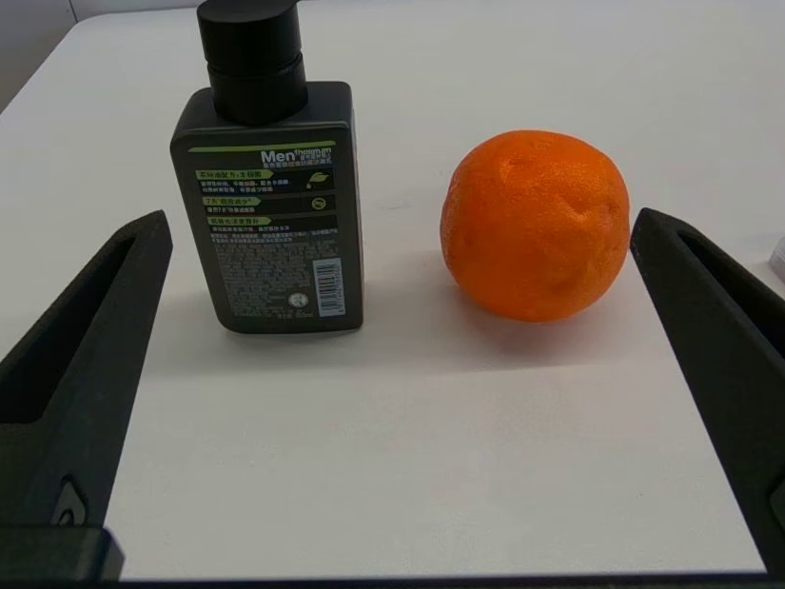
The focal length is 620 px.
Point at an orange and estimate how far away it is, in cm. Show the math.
Location: (533, 230)
Opposite edges: (534, 130), (534, 321)
Size in the image = 321 - 130 = 191 px
Physical size ≈ 7.6 cm
Distance = focal length · physical size / size in the image = 620 · 7.6 / 191 = 24.7 cm
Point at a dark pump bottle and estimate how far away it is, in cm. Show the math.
Location: (263, 140)
Opposite edges: (173, 162), (354, 151)
Size in the image = √((354 - 173)² + (162 - 151)²) = 181 px
Physical size ≈ 6.3 cm
Distance = focal length · physical size / size in the image = 620 · 6.3 / 181 = 21.6 cm
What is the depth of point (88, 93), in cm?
46.1
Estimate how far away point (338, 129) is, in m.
0.207
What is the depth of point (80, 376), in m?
0.080
